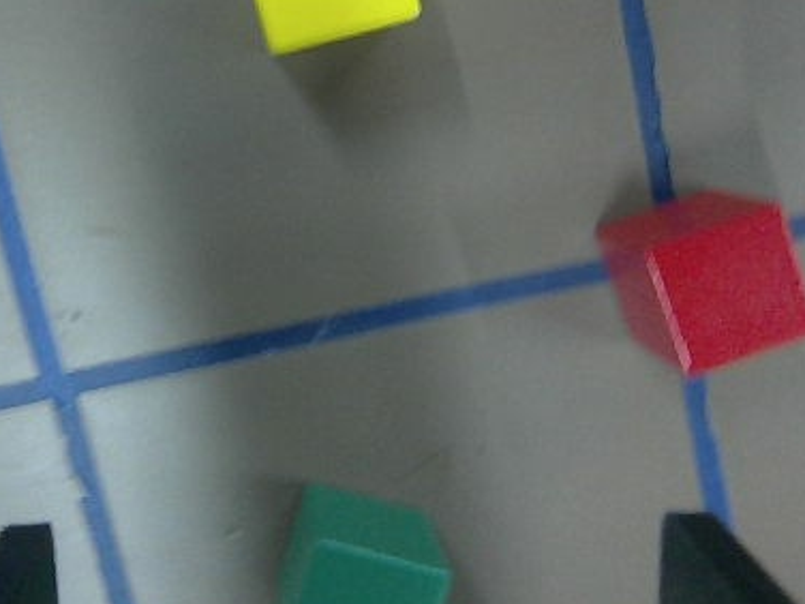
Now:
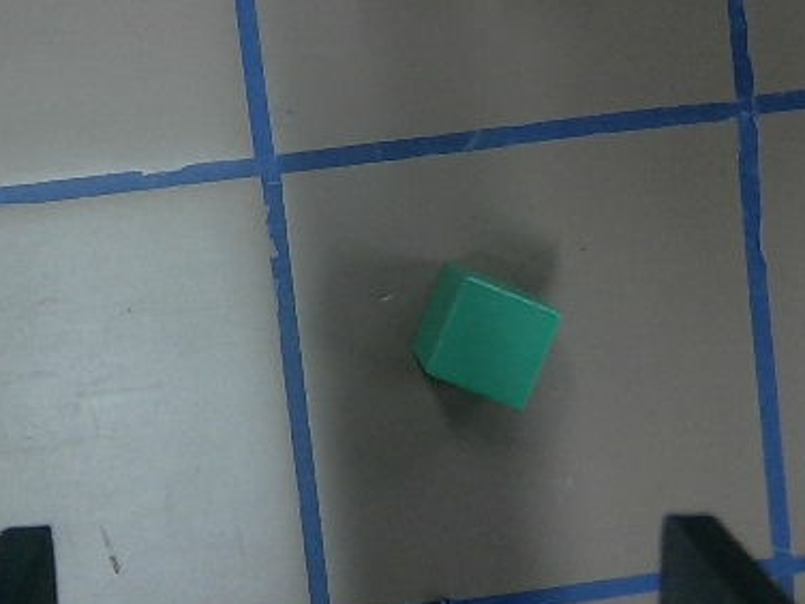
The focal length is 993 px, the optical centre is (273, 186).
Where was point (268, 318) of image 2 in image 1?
[82, 576]
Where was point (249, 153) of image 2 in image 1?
[32, 372]
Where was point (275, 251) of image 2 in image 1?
[82, 491]
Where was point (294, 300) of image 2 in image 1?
[112, 552]
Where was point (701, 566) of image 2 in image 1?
on the gripper
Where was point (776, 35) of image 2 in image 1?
[706, 159]
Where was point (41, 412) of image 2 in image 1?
out of view
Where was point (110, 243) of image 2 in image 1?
out of view
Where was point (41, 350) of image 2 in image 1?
out of view
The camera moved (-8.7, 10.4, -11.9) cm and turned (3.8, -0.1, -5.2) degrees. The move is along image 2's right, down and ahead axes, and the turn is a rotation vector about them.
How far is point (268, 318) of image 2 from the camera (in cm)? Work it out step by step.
Same point in image 1: (82, 576)
Lens distortion: small
Without the rotation = (82, 576) rotated by (-3.8, 0.1, 5.2) degrees = (40, 634)
Shift in y = 634 − 318 = 316 px
Pixels from centre = 634 − 186 = 448 px
Depth = (focal length × move down − pixels from centre × move ahead) ÷ shift = (993 × 10.4 − 448 × (-11.9)) ÷ 316 = (10327.2 − (-5331.2)) ÷ 316 = 15658.4 ÷ 316 = 49.6 cm
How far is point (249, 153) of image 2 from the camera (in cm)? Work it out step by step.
Same point in image 1: (32, 372)
Lens distortion: small
Without the rotation = (32, 372) rotated by (-3.8, 0.1, 5.2) degrees = (11, 418)
Shift in y = 418 − 153 = 265 px
Pixels from centre = 418 − 186 = 232 px
Depth = (focal length × move down − pixels from centre × move ahead) ÷ shift = (993 × 10.4 − 232 × (-11.9)) ÷ 265 = (10327.2 − (-2760.8)) ÷ 265 = 13088 ÷ 265 = 49.4 cm
